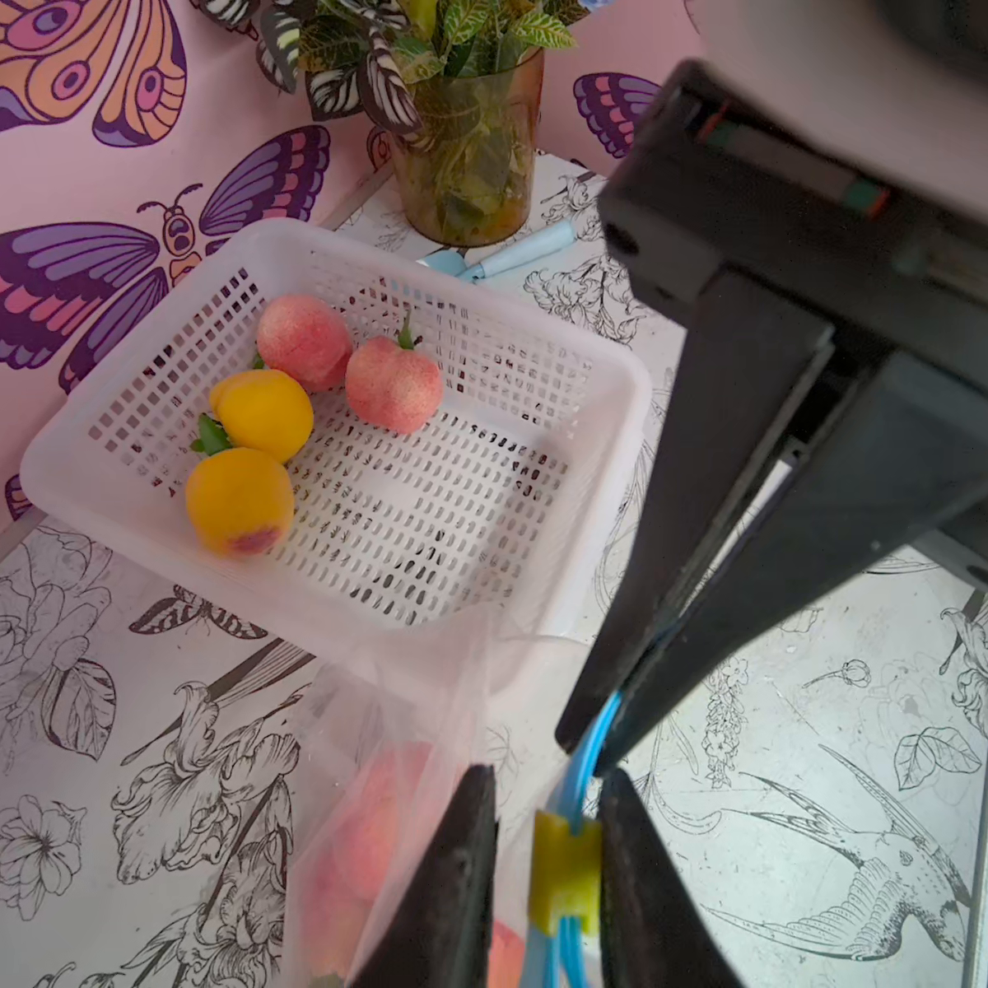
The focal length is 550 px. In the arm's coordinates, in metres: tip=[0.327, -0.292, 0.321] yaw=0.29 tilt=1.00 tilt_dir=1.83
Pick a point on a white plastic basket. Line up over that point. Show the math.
White plastic basket: pixel (451, 516)
Spot straight below the gripper: (549, 797)
Error right in the picture ≈ -0.067 m
Error up in the picture ≈ 0.203 m
Picture right, in the arm's axes = (cos(yaw), sin(yaw)) = (cos(0.29), sin(0.29)) = (0.958, 0.286)
Picture up, in the arm's axes = (-sin(yaw), cos(yaw)) = (-0.286, 0.958)
Move = error right × picture right + error up × picture up = -0.067 × (0.958, 0.286) + 0.203 × (-0.286, 0.958) = (-0.122, 0.175) m
New position = tip + move = (0.327, -0.292) + (-0.122, 0.175) = (0.205, -0.117) m
Distance to move = √((-0.122)² + 0.175²) = 0.213 m
Lined up already (within 0.02 m)? 0.213 ≥ 0.02, so no
